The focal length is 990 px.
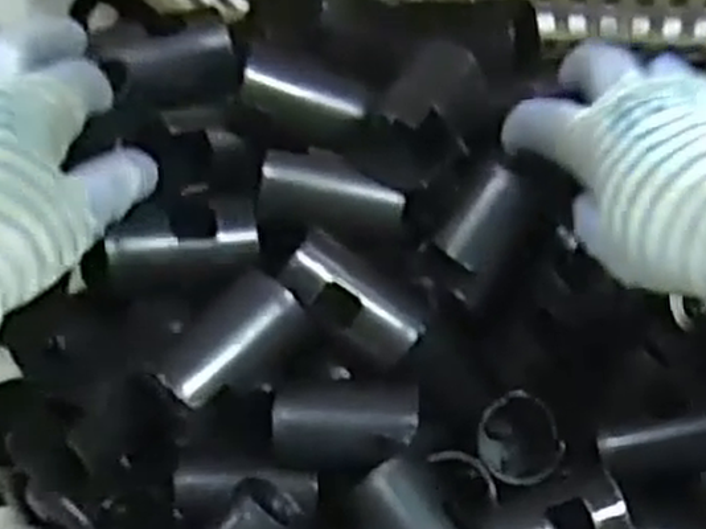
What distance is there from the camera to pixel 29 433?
0.46 metres

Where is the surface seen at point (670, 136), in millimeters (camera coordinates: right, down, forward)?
(122, -50, 371)

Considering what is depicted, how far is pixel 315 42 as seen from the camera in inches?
19.84

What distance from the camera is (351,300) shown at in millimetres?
453

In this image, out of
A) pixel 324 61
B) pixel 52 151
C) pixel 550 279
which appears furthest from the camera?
pixel 324 61

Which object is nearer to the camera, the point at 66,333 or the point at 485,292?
the point at 485,292

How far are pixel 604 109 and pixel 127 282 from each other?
0.721 feet

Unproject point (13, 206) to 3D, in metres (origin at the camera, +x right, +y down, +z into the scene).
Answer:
(-0.121, -0.020, 0.391)

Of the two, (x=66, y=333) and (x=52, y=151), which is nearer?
(x=52, y=151)

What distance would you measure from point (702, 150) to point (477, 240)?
12.2cm

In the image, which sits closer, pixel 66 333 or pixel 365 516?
pixel 365 516

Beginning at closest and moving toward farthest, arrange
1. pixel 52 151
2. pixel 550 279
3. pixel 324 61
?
pixel 52 151 → pixel 550 279 → pixel 324 61

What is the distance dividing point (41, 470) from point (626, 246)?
274 mm

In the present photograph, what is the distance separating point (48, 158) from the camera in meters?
0.41

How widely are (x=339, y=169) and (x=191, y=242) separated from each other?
2.91 inches

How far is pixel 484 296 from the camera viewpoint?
46.4 centimetres

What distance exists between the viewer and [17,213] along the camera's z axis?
1.283 ft

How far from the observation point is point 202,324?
478 millimetres

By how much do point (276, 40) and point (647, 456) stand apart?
27.1 centimetres

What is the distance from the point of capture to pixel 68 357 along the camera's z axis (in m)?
0.52

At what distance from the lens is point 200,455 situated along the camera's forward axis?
0.48 m

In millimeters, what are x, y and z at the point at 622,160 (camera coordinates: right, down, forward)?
(105, -41, 378)

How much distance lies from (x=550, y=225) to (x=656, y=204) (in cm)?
9.2
